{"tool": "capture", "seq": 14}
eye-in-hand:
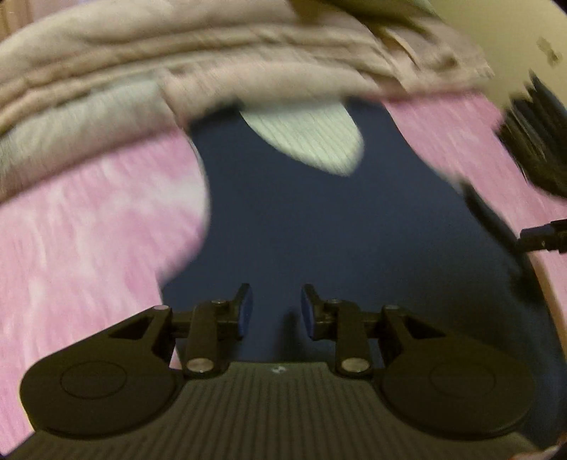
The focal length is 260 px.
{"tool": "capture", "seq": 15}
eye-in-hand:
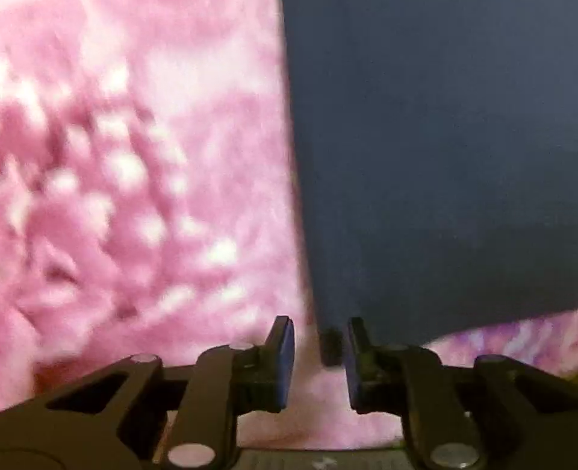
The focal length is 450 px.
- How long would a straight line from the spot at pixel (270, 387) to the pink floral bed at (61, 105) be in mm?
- ~160 mm
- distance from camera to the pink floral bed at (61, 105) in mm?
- The depth is 178 mm.
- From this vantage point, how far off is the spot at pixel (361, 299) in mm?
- Looks like 195 mm.
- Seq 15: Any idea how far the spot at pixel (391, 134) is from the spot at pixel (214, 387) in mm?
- Just about 160 mm.
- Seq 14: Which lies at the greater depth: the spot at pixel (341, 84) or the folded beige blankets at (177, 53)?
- The spot at pixel (341, 84) is more distant.
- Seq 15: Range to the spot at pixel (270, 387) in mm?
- The camera is 95 mm from the spot at pixel (270, 387).
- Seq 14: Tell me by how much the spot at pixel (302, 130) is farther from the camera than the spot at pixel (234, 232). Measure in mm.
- Approximately 91 mm.
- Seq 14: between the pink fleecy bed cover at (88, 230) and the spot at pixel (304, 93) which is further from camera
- That would be the spot at pixel (304, 93).
